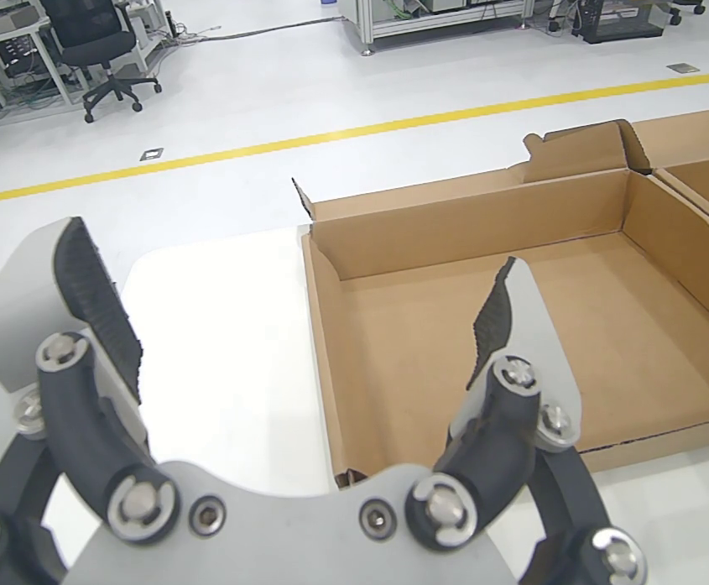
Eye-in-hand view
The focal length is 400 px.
Which of the two, the surface at (631, 372) or the surface at (700, 184), is further from the camera? Answer: The surface at (700, 184)
Report the depth difference of the surface at (350, 133) with respect to the surface at (437, 414). (in centimeters) Answer: 172.5 centimetres
Which is closest to the camera between the surface at (525, 395) and the surface at (503, 159)? Answer: The surface at (525, 395)
Give the depth of the surface at (104, 454) relative to the camera. (in centimeters) Answer: 6.8 centimetres
Now find how far the surface at (350, 133) is from the surface at (437, 414). (in centimeters) Answer: 195.5 centimetres
